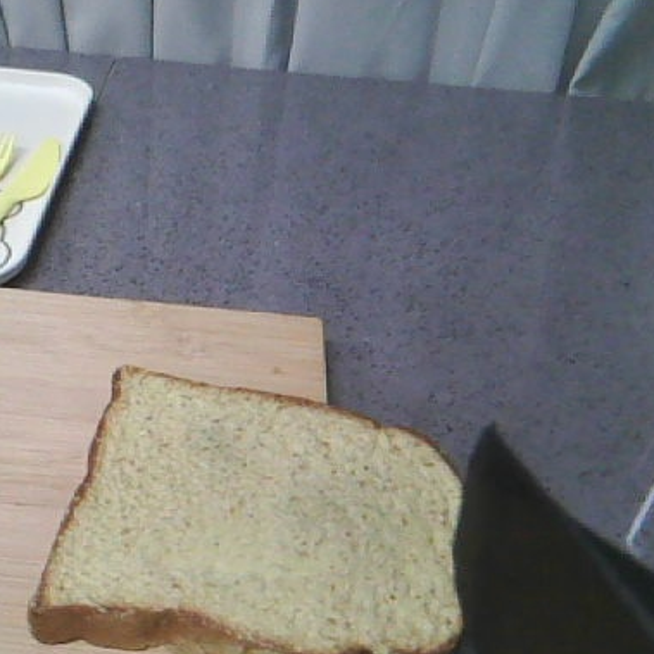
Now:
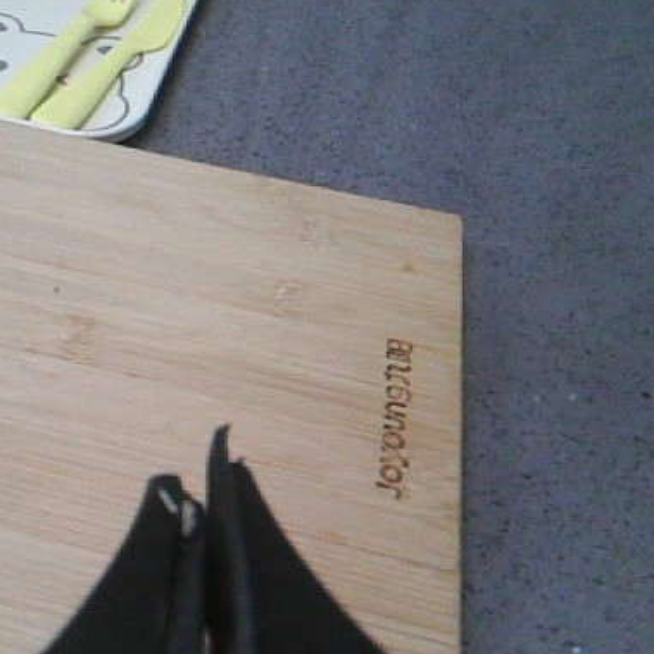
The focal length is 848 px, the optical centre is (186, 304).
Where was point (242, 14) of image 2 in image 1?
[115, 158]
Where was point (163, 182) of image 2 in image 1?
[43, 317]
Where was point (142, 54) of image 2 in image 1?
[21, 202]
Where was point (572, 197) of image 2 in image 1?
[423, 291]
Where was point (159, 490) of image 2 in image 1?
on the gripper
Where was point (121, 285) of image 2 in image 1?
[6, 418]
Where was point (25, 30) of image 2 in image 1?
out of view
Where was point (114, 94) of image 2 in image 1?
out of view
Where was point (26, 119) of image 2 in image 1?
out of view
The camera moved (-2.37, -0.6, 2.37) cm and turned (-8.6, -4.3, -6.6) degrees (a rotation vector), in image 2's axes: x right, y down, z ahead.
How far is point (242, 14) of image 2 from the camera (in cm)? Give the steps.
In image 1: (115, 158)
Lens distortion: small
With the camera's turn undone = (115, 158) rotated by (8.6, 4.3, 6.6) degrees = (203, 19)
Shift in x = 203 - 242 = -39 px
Pixels from centre = 203 - 186 = 17 px
Depth = (focal length · move right - pixels from centre · move ahead) / shift = (848 · (-2.37) - 17 · 2.37) / (-39) = (-2009.76 - 40.29) / (-39) = -2050.05 / (-39) = 52.6 cm
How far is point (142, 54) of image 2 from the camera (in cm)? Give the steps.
In image 1: (21, 202)
Lens distortion: small
With the camera's turn undone = (21, 202) rotated by (8.6, 4.3, 6.6) degrees = (103, 56)
Shift in x = 103 - 142 = -39 px
Pixels from centre = 103 - 186 = -83 px
Depth = (focal length · move right - pixels from centre · move ahead) / shift = (848 · (-2.37) - (-83) · 2.37) / (-39) = (-2009.76 - (-196.71)) / (-39) = -1813.05 / (-39) = 46.5 cm
